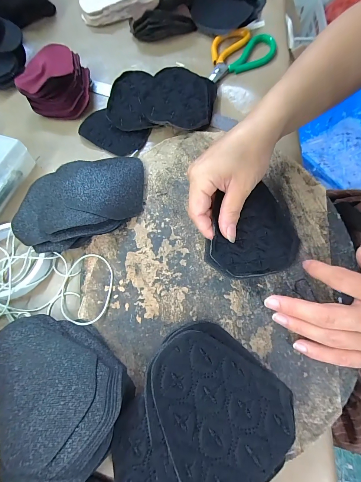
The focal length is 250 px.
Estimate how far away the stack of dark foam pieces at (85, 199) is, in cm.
29.1
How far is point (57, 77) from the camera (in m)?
0.37
